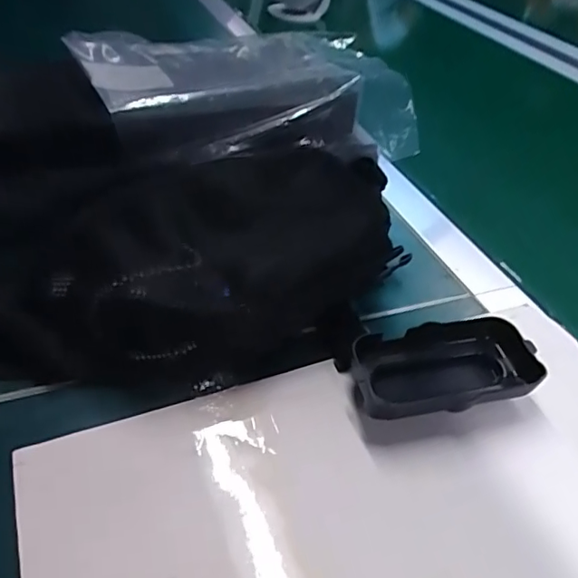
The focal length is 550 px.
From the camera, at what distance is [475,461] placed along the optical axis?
298 millimetres

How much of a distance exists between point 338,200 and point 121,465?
0.225 meters

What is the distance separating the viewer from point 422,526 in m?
0.273

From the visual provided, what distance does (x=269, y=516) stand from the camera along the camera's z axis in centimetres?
26.6

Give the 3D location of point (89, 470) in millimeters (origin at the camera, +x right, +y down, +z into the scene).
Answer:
(-102, 93, 280)

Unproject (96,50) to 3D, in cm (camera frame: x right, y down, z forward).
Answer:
(-15.7, -19.5, 44.7)

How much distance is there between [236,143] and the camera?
15.81 inches

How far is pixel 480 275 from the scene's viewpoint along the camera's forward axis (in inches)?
16.51

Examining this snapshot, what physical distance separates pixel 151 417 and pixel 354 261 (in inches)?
6.90

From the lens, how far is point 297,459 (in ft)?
0.951

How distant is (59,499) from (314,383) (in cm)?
15.0

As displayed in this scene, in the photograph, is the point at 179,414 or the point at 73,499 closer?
the point at 73,499

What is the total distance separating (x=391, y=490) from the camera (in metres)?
0.285

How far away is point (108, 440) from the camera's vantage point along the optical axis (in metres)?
0.293

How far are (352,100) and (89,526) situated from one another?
0.348 metres

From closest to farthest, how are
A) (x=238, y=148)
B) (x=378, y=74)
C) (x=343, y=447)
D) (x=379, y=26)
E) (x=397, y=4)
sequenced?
(x=343, y=447) → (x=238, y=148) → (x=378, y=74) → (x=397, y=4) → (x=379, y=26)

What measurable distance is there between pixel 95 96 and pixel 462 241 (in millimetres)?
298

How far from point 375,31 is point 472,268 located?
2.375 metres

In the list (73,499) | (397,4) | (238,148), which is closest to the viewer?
(73,499)

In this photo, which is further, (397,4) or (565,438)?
(397,4)

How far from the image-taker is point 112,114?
36.8 cm

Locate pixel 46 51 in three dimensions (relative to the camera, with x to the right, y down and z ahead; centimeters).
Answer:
(-19.5, -19.1, 44.0)

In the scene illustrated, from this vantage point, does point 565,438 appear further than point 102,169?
No
